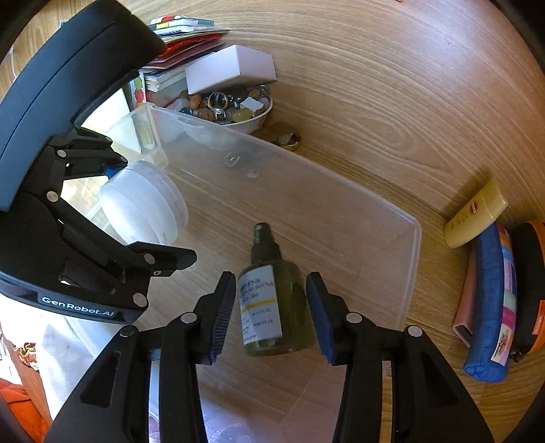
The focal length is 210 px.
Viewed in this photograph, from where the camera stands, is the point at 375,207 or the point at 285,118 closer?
the point at 375,207

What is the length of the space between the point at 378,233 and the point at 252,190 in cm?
12.2

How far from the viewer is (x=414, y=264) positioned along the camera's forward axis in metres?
0.105

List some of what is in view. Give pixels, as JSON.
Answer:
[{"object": "olive-green spray bottle", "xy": [273, 307]}, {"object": "blue pencil case", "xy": [491, 307]}, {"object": "yellow tube", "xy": [477, 215]}]

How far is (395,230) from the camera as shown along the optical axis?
129 mm

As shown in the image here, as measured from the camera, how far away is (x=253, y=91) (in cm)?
19.2

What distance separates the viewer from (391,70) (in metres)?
0.135

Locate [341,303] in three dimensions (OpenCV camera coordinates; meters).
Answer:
(0.032, 0.034, 0.085)

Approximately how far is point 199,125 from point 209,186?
0.210 ft

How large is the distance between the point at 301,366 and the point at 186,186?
19.4 cm

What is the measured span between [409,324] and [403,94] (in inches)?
8.79

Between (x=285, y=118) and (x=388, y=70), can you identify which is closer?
(x=388, y=70)

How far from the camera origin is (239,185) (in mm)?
206

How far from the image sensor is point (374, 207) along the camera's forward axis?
0.420 feet

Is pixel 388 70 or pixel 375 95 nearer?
pixel 388 70

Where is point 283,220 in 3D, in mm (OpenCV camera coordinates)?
(12, -5, 190)

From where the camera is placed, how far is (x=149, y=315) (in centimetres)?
13.7

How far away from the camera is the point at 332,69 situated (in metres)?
0.167
